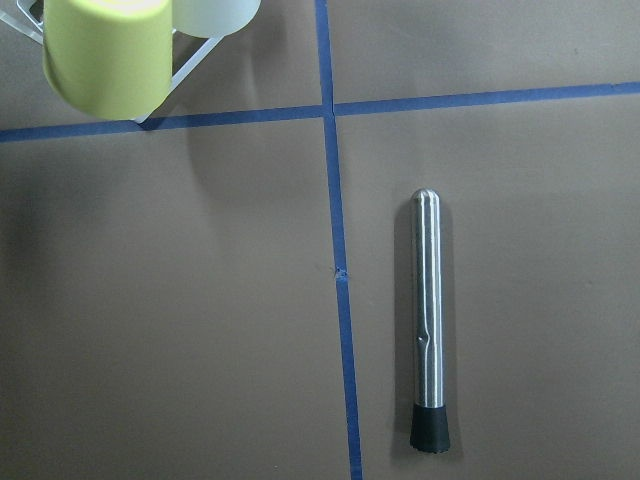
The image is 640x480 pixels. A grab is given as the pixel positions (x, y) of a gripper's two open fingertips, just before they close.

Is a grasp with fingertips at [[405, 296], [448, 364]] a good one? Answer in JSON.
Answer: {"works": false, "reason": "slips"}

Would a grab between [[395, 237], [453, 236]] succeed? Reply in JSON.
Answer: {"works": false, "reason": "off_balance"}

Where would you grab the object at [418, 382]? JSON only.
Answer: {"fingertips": [[400, 319], [453, 319]]}

